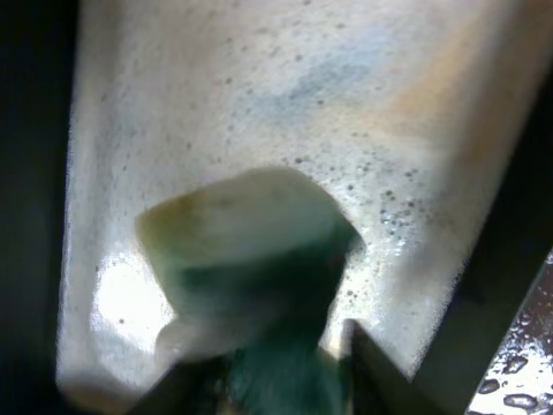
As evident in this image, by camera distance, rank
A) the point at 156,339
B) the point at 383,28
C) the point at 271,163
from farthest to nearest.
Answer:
the point at 156,339
the point at 271,163
the point at 383,28

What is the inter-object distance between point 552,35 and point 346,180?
0.283 feet

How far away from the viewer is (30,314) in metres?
0.17

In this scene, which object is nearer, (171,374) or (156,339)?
(171,374)

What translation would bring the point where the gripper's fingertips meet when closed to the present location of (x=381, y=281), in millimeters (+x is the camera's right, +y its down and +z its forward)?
(44, -2, 65)

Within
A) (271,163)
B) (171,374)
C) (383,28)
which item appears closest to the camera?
(171,374)

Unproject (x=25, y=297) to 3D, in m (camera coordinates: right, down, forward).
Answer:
(-0.111, 0.040, 0.167)

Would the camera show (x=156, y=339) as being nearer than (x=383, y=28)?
No

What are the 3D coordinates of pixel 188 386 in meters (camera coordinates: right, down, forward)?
(-0.015, 0.031, 0.064)

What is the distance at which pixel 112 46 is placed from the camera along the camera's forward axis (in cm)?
15.1

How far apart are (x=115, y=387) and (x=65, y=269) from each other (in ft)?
0.24

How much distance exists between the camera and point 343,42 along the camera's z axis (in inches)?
5.37

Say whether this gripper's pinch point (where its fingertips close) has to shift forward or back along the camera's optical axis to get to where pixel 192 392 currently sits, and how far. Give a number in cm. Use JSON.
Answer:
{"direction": "back", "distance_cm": 2.9}

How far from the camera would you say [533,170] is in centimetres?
13.4

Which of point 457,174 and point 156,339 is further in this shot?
point 156,339

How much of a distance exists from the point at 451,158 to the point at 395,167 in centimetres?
2.1

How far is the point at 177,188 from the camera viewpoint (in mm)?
165

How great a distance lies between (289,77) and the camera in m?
0.14

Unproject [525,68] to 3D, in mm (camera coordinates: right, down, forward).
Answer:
(88, -49, 129)

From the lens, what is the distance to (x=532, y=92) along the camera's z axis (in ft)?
0.43

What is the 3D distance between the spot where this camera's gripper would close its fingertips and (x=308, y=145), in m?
0.08

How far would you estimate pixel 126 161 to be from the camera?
16.5 cm

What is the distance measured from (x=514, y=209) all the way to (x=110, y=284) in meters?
0.18

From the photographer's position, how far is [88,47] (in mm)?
152

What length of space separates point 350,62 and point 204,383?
0.384ft

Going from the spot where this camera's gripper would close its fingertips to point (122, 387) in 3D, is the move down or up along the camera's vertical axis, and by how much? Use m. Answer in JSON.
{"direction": "down", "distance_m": 0.064}

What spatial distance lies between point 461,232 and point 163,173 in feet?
0.42
